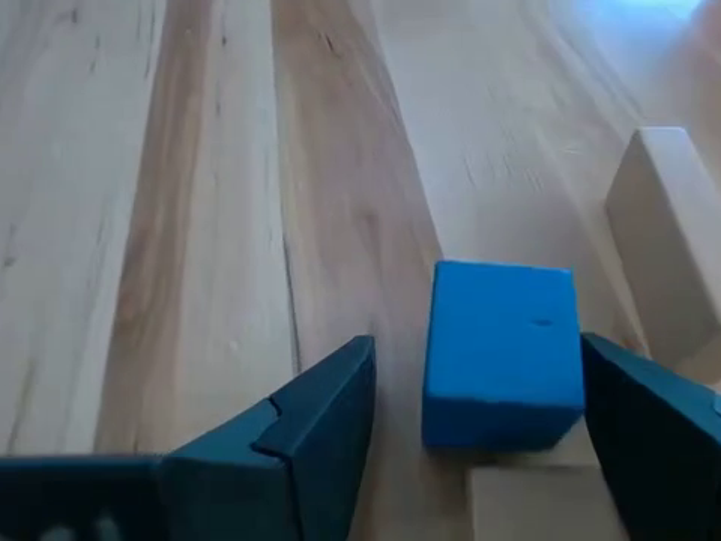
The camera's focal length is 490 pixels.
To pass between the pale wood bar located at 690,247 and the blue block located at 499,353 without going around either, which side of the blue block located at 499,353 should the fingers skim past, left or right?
right

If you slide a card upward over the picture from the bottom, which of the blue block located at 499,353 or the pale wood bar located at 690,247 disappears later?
the pale wood bar

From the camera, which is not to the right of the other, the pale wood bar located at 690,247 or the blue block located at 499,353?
the blue block

